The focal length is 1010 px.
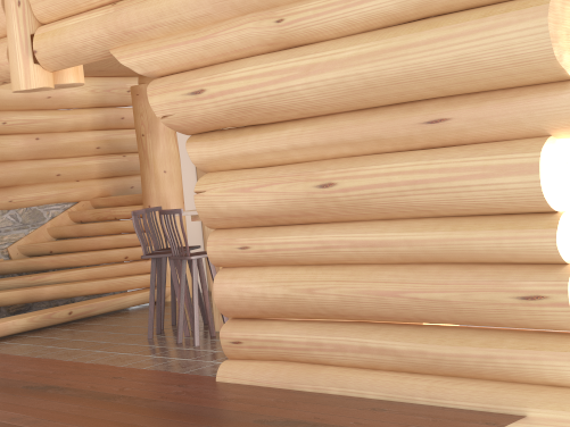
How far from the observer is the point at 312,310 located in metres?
7.30

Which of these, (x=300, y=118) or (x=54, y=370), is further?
(x=54, y=370)

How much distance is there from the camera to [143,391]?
7.75 m

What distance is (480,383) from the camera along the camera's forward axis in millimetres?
6485

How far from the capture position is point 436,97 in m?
6.62

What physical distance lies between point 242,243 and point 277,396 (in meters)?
1.21

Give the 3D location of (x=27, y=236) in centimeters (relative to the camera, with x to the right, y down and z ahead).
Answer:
(-346, 32, 1335)

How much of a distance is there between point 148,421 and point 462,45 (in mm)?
3171

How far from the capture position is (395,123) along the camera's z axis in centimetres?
678

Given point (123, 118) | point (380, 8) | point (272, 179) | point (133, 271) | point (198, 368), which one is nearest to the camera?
point (380, 8)

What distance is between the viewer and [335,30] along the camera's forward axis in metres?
7.01

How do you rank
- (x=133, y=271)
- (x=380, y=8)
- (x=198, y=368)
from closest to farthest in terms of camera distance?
1. (x=380, y=8)
2. (x=198, y=368)
3. (x=133, y=271)

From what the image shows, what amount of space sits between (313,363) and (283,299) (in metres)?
0.51

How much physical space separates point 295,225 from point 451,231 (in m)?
1.37

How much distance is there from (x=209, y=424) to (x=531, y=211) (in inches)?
95.1

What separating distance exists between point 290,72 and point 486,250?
6.18 ft

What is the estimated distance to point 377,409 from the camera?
261 inches

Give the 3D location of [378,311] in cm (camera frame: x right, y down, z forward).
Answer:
(62, 66, 691)

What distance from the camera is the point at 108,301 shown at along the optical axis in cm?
1236

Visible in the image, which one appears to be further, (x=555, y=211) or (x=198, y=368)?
(x=198, y=368)

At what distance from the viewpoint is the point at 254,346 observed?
7723mm

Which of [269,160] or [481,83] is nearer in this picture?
[481,83]

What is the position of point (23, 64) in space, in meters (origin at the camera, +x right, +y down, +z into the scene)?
(-2.46, -1.41, 9.29)
